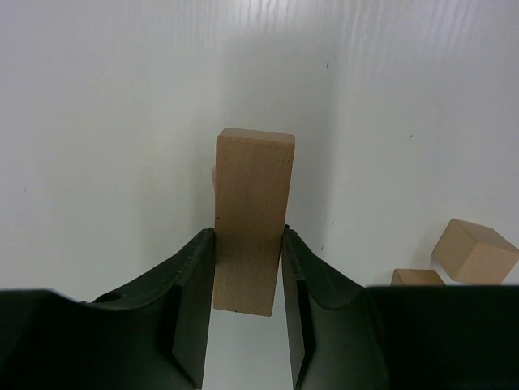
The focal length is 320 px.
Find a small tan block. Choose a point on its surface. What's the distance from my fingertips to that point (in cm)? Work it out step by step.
Where the fingertips would meet: pixel (248, 235), depth ≈ 14.9 cm
Small tan block: pixel (402, 276), depth ≈ 21.9 cm
Forward = object depth - fingertip depth = 21.9 - 14.9 = 7.0 cm
Right of the fingertips ≈ 10.4 cm
Down from the fingertips ≈ 3.8 cm
Distance = √(forward² + right² + down²) = √(7.0² + 10.4² + 3.8²) = 13.1 cm
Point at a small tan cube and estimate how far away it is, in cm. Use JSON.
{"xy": [474, 255], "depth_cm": 18.6}
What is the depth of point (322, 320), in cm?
4.6
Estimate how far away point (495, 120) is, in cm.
18.0
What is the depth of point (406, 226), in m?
0.211
